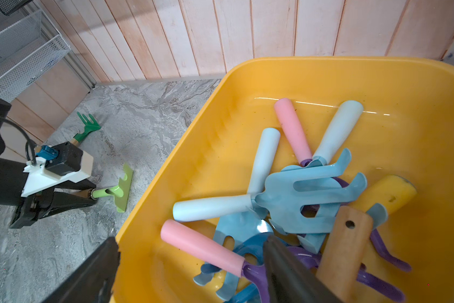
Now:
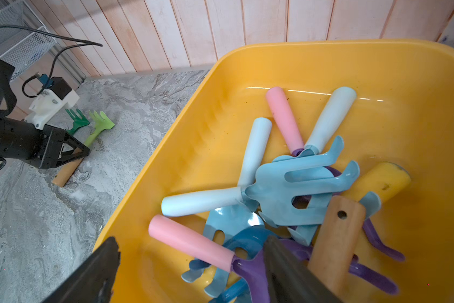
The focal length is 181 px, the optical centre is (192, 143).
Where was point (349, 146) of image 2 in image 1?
[356, 158]
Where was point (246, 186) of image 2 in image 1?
[256, 194]
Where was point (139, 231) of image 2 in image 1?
[151, 235]
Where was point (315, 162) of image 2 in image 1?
[323, 173]
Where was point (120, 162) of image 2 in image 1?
[130, 167]
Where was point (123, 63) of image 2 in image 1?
[133, 70]
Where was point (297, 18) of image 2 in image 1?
[305, 32]
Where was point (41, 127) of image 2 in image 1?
moved
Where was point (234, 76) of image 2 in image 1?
[243, 87]
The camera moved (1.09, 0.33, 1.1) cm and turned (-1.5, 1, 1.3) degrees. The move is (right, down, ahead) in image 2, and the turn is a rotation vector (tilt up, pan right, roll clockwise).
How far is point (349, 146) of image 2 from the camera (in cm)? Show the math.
Match in image 1: (356, 158)
Lens distortion: small
Without the rotation = (356, 158) rotated by (1.5, -1, -1.3) degrees = (350, 149)
Parallax in y = 149 − 146 = 3 px, too small to triangulate
Estimated depth ≈ 21.1 cm
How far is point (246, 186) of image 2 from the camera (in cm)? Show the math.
Match in image 1: (256, 194)
Lens distortion: small
Without the rotation = (256, 194) rotated by (1.5, -1, -1.3) degrees = (253, 187)
Parallax in x = 253 − 246 = 7 px, too small to triangulate
Estimated depth ≈ 20.8 cm
